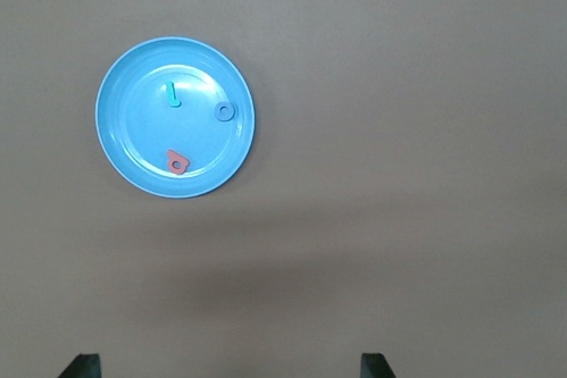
alignment offset from the tool axis to the blue plate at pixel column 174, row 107: Left: 0.100m; up: 0.141m.
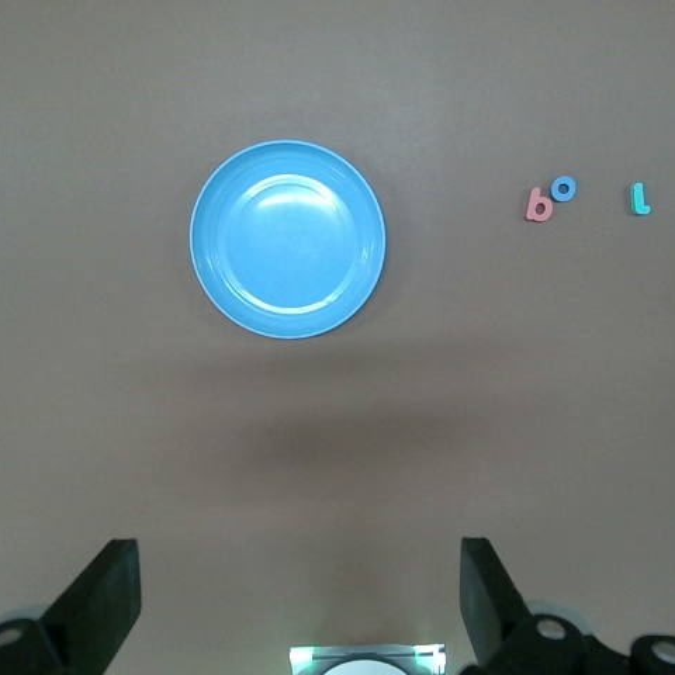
alignment offset from the tool axis to the blue plate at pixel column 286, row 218: Left: 0.042m; up: 0.155m.
